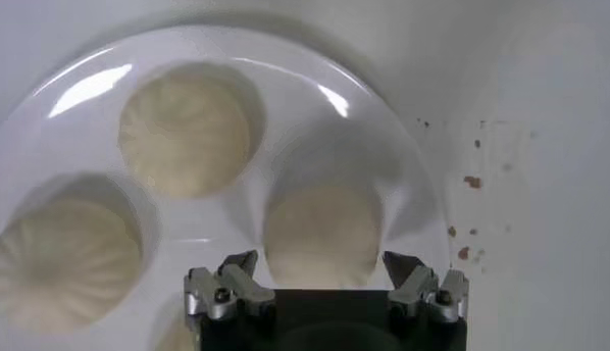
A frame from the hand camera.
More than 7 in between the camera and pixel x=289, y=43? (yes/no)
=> Yes.
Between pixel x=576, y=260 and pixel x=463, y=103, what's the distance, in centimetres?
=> 16.3 cm.
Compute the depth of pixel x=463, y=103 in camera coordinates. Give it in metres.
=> 0.263 m.
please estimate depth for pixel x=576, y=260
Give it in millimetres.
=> 277 mm.
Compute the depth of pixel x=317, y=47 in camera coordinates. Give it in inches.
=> 9.8 in.
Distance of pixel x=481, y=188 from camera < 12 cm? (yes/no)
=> No.
